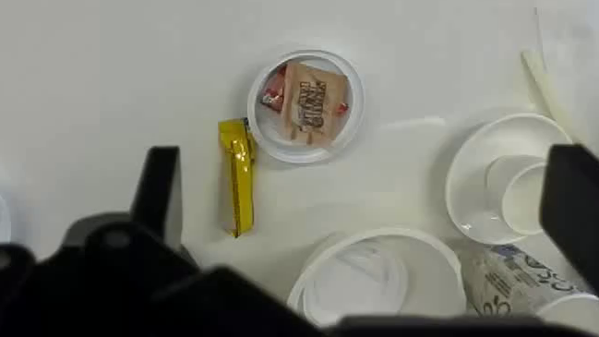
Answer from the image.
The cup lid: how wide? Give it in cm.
9.1
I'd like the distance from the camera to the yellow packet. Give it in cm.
52.3
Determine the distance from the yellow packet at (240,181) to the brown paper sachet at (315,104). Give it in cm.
8.3
